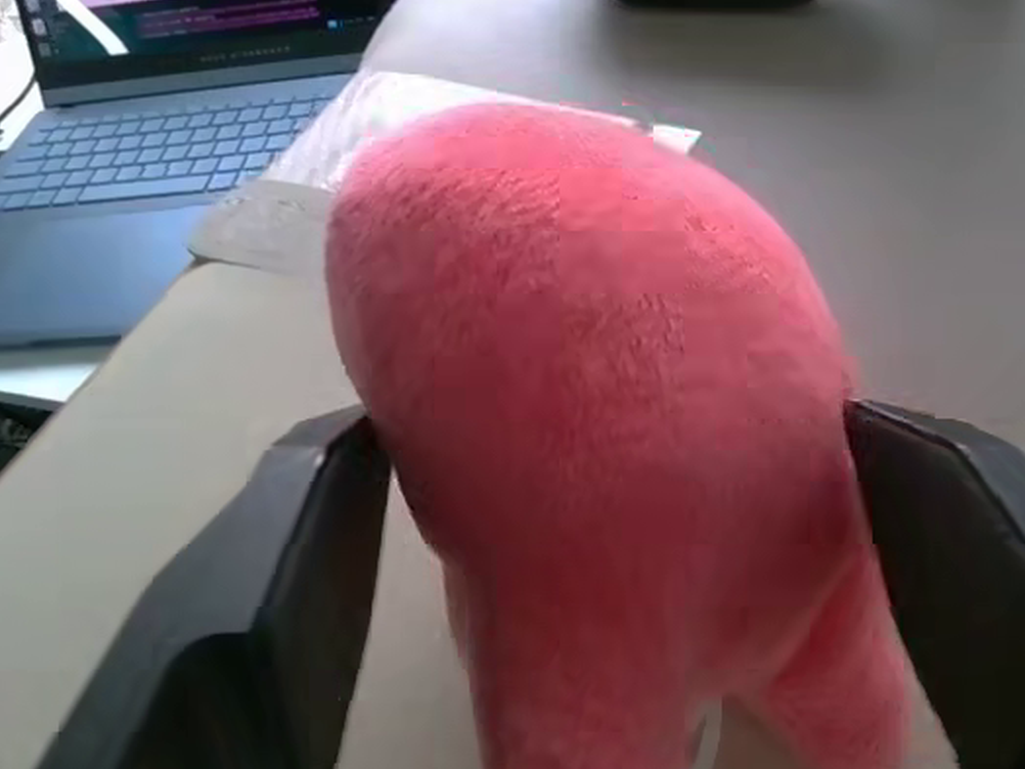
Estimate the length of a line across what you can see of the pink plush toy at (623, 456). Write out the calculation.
Physical span ~ 5.4 cm
Edge pixels: (405, 499), (841, 415)
Span in the image = sqrt((841 - 405)**2 + (499 - 415)**2) = 444 px
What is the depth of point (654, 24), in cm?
24.4
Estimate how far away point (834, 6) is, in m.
0.234
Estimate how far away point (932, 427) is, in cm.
8.5
